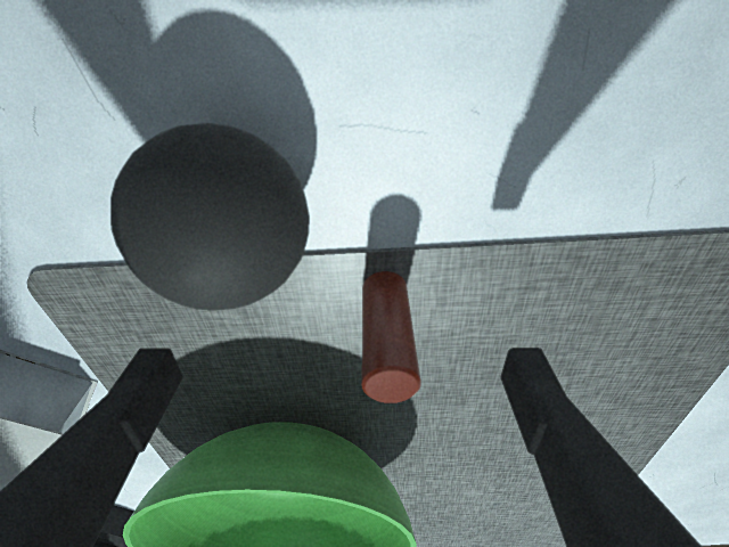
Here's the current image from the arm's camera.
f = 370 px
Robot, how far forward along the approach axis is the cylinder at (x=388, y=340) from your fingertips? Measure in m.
0.010 metres
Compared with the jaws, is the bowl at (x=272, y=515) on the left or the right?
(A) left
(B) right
A
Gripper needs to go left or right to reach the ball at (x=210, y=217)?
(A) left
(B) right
A
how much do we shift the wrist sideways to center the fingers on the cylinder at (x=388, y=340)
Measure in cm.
right: 1.6 centimetres
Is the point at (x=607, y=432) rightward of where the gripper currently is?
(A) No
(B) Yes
B
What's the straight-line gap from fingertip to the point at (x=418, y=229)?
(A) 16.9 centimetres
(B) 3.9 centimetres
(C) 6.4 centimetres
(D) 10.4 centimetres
C
